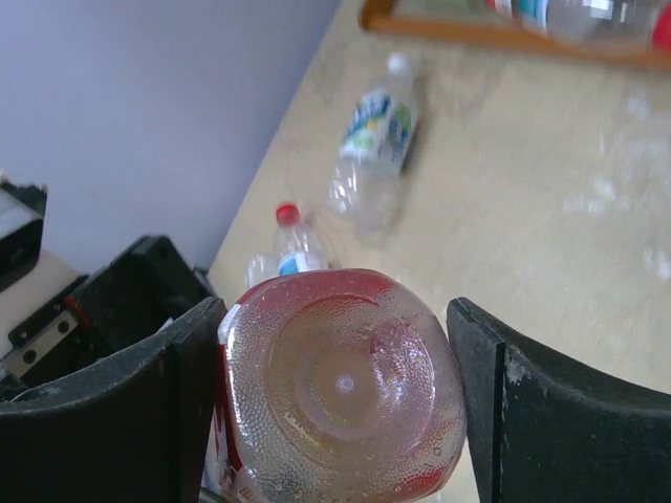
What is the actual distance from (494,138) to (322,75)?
14.61 inches

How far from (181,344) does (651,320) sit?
328mm

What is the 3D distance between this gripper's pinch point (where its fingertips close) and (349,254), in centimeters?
41.3

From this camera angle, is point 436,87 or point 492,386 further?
point 436,87

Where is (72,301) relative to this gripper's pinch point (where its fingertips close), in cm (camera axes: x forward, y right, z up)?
(7.3, -13.0, -0.7)

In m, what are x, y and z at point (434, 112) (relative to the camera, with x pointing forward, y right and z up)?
(0.515, 0.113, 0.158)

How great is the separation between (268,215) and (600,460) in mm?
693

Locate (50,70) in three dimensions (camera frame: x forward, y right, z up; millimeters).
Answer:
(621, -389, 247)

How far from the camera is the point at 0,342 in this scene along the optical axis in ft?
0.67

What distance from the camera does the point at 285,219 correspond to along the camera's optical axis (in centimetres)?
61.7

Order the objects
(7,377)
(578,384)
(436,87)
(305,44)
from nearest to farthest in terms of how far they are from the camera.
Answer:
(578,384), (7,377), (436,87), (305,44)

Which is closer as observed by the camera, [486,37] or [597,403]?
[597,403]

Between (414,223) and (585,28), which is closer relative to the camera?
(585,28)

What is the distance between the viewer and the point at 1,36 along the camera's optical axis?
1.907 ft

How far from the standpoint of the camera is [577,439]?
0.07 m

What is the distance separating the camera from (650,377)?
29.9 cm

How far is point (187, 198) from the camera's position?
0.79 meters

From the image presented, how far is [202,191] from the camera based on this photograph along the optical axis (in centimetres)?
79.8

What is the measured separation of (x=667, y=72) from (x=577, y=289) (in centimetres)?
18.0

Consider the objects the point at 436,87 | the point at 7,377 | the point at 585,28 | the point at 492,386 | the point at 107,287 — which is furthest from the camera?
the point at 436,87

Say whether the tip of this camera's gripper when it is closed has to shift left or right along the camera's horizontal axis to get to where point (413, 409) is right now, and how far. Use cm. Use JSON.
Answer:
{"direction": "right", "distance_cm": 1.9}

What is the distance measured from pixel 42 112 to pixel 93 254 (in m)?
0.23

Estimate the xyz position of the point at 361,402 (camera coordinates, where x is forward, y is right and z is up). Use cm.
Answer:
(12.1, 0.7, -4.1)

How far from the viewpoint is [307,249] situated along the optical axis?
22.07 inches

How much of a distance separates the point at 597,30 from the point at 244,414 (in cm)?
37.2

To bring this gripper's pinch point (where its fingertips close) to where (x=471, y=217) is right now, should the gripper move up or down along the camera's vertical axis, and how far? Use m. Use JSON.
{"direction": "up", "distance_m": 0.051}

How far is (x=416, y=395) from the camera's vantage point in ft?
0.39
